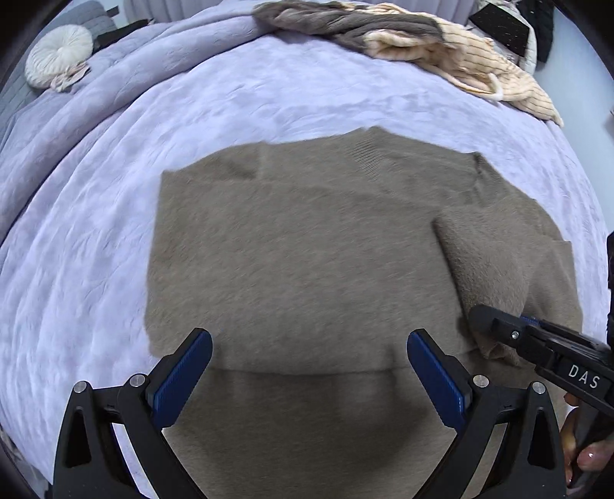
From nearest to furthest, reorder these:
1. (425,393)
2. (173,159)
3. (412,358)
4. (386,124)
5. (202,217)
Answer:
1. (412,358)
2. (425,393)
3. (202,217)
4. (173,159)
5. (386,124)

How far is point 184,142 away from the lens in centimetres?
19.3

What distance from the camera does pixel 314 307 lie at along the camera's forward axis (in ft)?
0.479

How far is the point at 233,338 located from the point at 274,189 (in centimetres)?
11.1

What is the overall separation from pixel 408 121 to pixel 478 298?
0.196m

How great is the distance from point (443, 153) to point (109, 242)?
0.334 m

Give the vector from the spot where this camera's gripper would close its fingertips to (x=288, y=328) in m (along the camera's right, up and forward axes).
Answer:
(-0.012, -0.006, 0.010)

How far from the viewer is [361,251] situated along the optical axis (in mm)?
161

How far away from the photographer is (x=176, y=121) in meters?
0.205

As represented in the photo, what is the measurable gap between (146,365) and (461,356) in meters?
0.229

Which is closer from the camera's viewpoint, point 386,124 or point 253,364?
point 253,364

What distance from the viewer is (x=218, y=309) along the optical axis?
0.142 metres

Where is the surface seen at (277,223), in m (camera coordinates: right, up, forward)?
(-0.022, 0.027, 0.165)

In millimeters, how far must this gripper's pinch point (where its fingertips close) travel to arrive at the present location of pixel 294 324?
15

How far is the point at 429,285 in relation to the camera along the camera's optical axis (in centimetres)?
15.4

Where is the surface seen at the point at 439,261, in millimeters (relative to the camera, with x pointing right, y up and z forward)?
(99, 0, 161)

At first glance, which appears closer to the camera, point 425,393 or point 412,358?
point 412,358

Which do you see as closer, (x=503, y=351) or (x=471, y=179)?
(x=503, y=351)

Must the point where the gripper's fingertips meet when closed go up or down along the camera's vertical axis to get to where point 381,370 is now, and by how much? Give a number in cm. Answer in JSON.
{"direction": "down", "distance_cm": 3.4}

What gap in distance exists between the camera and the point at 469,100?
0.244 meters

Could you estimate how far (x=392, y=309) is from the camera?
0.483 ft

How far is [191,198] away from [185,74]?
0.968 feet

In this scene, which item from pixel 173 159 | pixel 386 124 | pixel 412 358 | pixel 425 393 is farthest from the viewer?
pixel 386 124

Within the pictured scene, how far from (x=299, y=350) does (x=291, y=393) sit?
28mm

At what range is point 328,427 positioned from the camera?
0.390ft

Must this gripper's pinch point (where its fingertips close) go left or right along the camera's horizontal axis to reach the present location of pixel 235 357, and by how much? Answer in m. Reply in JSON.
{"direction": "left", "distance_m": 0.044}

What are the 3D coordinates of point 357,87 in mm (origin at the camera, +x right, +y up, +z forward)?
(61, 217, 234)
